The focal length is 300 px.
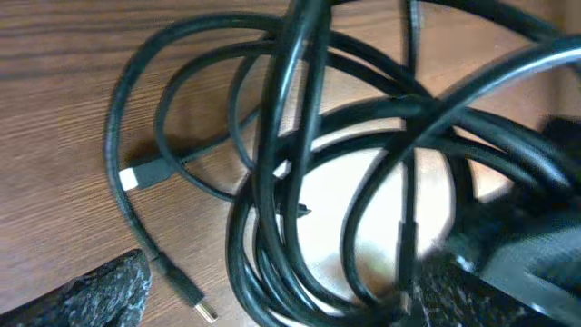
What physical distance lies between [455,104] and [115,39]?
0.632 feet

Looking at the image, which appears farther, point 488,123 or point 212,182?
point 212,182

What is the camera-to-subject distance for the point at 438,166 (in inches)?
15.67

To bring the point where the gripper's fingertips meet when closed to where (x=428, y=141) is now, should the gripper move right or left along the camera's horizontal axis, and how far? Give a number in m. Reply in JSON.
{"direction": "right", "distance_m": 0.044}

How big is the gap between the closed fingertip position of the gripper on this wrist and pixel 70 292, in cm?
5.7

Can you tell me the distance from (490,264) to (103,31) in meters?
0.225

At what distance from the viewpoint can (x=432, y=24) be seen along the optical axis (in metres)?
0.350

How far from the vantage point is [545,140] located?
0.091m

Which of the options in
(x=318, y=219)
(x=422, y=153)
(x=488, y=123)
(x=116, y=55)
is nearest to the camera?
(x=488, y=123)

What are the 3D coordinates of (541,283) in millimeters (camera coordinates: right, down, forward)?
(80, 38, 93)

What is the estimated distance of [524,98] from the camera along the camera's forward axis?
0.526 m

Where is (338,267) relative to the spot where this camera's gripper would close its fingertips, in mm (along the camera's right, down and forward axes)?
(51, 77, 221)

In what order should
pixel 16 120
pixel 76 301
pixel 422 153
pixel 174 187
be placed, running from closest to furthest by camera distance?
pixel 76 301 < pixel 16 120 < pixel 174 187 < pixel 422 153

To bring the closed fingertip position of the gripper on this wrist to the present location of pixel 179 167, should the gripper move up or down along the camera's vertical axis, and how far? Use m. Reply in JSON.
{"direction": "up", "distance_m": 0.031}

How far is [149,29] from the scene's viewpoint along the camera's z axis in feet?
0.624

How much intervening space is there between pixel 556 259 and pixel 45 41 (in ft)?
0.823

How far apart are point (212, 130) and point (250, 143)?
32 millimetres

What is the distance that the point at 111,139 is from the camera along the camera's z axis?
0.186 metres

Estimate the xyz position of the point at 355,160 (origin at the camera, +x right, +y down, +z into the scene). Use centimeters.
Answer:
(6.7, -0.4, 30.8)

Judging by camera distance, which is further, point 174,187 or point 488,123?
point 174,187

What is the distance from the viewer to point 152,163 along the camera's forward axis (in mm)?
197

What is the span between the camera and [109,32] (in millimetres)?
178

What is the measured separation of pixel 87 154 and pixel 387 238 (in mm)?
314

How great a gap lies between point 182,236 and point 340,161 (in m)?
0.163

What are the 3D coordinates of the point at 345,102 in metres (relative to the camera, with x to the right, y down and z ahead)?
(0.053, -0.061, 0.290)

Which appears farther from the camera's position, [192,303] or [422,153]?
[422,153]

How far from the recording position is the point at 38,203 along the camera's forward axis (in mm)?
171
